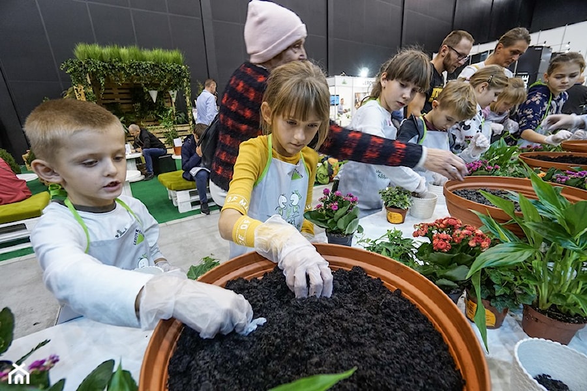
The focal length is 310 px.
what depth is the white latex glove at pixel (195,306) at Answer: Roughly 502 mm.
